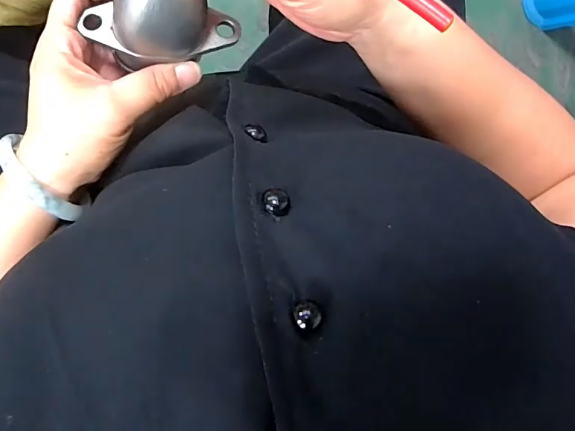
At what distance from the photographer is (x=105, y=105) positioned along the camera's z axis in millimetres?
209

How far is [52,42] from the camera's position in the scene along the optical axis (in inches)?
7.87

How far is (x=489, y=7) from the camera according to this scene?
36.67 inches

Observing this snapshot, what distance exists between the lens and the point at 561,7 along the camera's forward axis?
86.8cm

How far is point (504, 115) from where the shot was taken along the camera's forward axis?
0.781 ft

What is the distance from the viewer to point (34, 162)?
213 mm

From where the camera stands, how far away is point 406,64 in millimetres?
220
